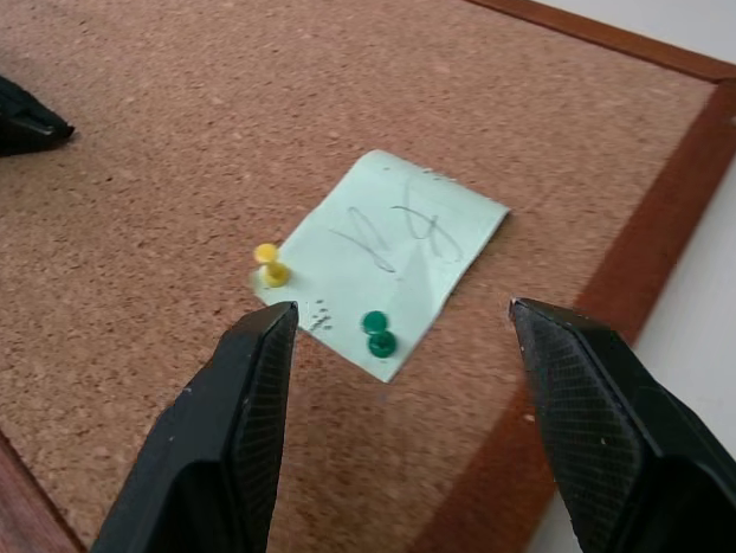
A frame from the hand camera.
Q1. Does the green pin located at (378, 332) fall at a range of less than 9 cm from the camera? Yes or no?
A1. No.

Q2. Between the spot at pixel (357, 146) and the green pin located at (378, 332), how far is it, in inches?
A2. 3 in.

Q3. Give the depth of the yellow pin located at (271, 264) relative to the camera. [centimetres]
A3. 13 cm.

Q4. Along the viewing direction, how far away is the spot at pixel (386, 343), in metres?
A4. 0.12 m.

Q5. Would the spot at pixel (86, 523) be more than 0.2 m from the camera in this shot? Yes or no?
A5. No.

